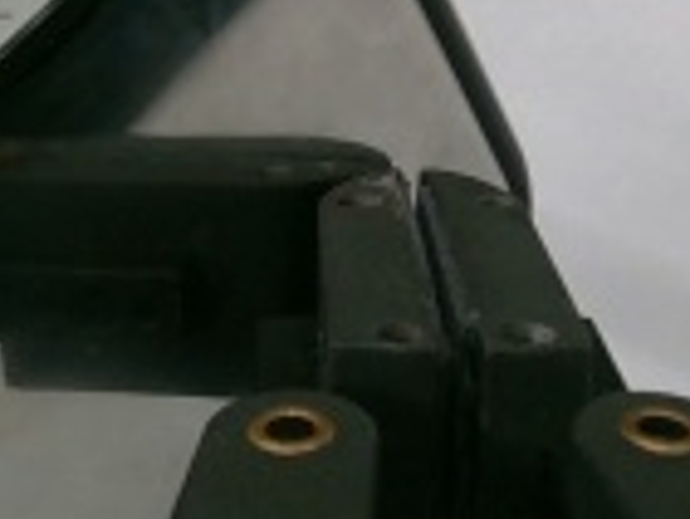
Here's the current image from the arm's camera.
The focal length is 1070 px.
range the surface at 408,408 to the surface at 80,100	5.4 cm
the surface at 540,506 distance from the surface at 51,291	5.4 cm
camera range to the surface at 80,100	11.2 cm
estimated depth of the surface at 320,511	6.4 cm
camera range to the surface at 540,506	7.9 cm
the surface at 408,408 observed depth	7.8 cm
